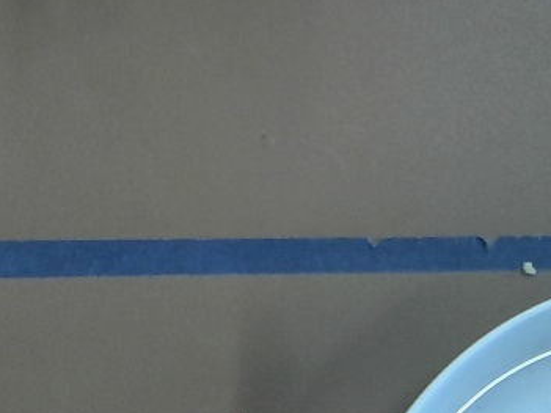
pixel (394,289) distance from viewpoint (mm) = 202
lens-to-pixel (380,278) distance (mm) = 202
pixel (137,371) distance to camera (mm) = 191
